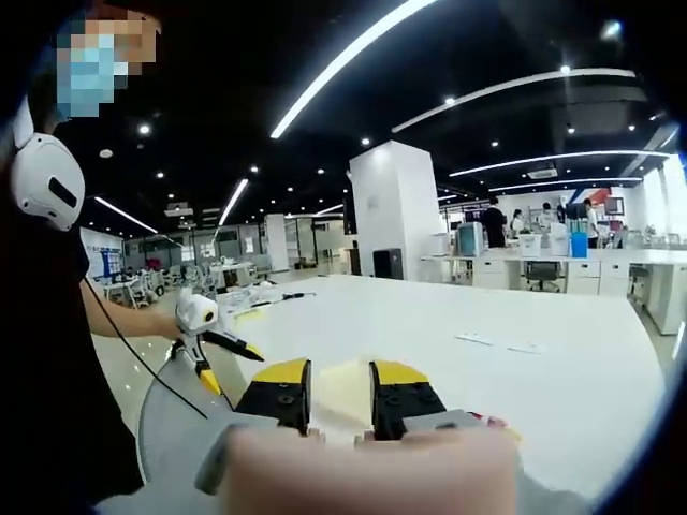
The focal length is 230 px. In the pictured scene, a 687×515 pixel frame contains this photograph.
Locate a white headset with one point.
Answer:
[45, 182]

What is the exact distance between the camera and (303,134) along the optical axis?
116.85 inches

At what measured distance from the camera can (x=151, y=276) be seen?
4704 mm

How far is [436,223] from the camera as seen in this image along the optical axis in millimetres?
3527

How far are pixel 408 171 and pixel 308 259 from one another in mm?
3351

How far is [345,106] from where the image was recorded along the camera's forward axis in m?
2.415

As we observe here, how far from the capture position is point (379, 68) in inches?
67.53

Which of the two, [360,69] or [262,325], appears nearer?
[262,325]

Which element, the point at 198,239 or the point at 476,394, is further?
the point at 198,239

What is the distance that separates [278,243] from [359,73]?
14.724 feet

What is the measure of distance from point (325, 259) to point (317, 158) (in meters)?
2.424

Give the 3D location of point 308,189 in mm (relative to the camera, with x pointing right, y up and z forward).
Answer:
(-759, 1686, 5157)

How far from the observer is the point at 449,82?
1812mm

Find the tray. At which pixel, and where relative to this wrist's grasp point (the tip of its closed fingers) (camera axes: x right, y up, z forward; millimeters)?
(341,388), offset (-9, -226, 314)

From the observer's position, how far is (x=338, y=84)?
6.473 feet

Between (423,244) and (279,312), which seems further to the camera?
(423,244)

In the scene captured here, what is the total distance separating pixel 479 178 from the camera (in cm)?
514.4

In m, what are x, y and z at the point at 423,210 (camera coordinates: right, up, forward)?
(1.300, 0.783, 3.349)

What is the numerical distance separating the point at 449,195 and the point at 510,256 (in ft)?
12.893
